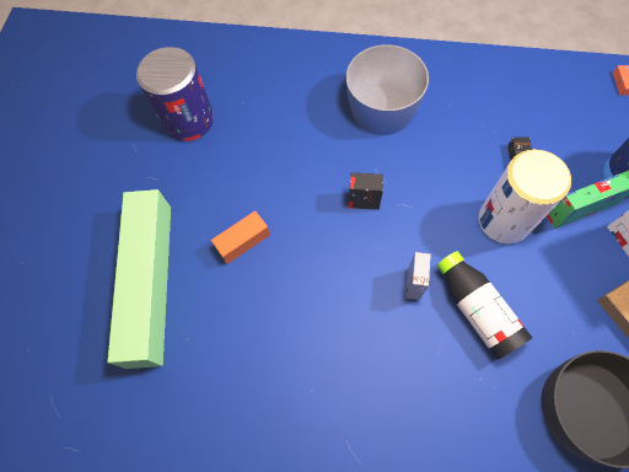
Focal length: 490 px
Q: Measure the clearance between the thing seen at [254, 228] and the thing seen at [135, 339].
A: 61 millimeters.
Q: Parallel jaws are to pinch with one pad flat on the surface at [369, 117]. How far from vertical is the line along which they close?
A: 82 deg.
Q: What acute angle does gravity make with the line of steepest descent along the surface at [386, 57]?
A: 6 deg.
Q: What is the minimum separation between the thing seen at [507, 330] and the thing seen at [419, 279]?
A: 15 millimeters.
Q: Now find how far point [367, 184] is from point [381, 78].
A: 202 millimeters.
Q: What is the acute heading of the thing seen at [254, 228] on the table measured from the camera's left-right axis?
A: 36 deg.
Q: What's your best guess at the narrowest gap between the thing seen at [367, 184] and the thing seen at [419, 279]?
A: 88 millimeters.
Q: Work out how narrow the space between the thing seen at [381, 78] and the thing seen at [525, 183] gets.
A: 143 millimeters.
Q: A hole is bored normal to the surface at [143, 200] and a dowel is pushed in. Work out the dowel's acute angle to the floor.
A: 90 deg.
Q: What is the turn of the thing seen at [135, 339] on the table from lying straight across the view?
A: 86 deg.
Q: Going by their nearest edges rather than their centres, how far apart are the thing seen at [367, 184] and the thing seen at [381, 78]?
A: 83 millimeters.
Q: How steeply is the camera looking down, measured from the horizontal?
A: 68 deg.
